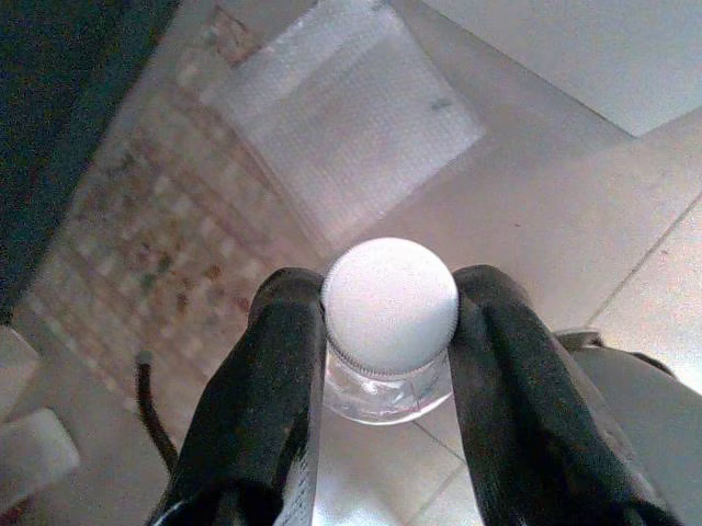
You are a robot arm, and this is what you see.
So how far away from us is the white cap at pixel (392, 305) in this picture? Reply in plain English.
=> Its depth is about 8.7 centimeters.
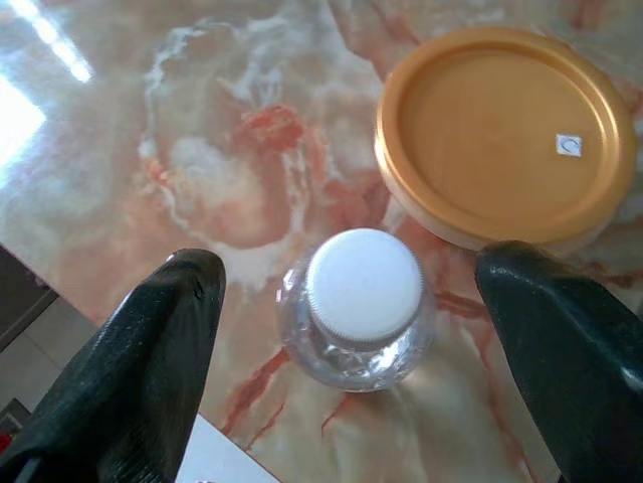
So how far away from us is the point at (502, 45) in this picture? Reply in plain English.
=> Its depth is about 21.9 centimeters.
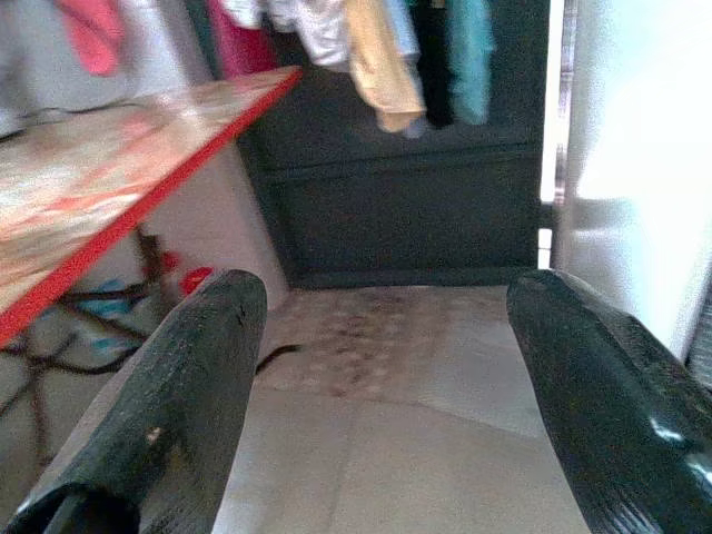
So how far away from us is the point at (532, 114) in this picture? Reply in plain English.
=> Its depth is about 101.4 centimeters.
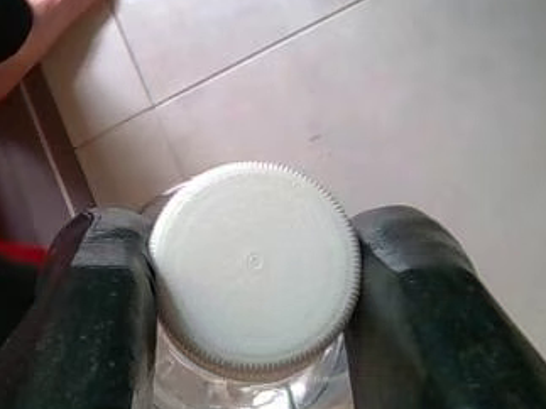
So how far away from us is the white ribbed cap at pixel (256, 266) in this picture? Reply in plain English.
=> Its depth is about 8.7 centimeters.
